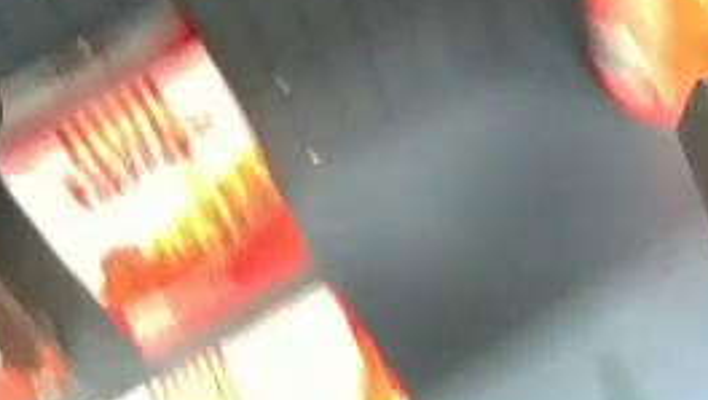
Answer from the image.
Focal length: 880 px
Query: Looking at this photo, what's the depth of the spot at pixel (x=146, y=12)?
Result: 38.3 centimetres
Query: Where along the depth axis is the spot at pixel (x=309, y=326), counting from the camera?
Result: 24.2 centimetres
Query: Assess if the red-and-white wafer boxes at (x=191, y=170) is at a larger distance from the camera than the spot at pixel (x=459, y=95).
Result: no
